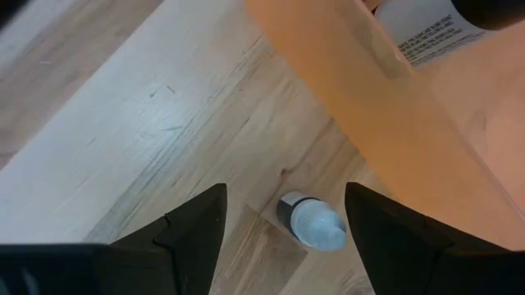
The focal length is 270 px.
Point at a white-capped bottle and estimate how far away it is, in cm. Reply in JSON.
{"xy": [312, 225], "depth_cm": 9.7}
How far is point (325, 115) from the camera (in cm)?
14.4
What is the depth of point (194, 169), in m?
0.130
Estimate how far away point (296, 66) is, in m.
0.139
